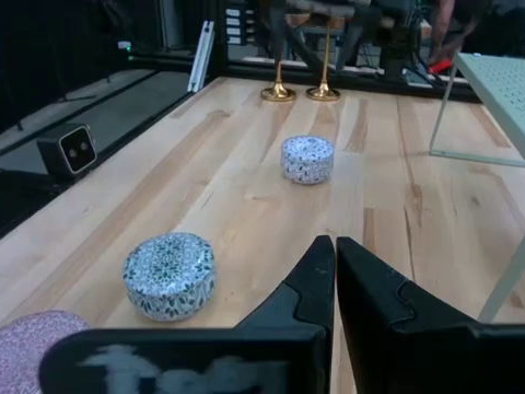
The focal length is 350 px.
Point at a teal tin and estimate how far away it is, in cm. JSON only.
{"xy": [170, 275], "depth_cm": 23.5}
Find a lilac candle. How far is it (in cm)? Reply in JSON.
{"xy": [9, 345], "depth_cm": 18.8}
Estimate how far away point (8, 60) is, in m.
2.061
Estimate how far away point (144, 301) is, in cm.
23.0
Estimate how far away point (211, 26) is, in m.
0.685
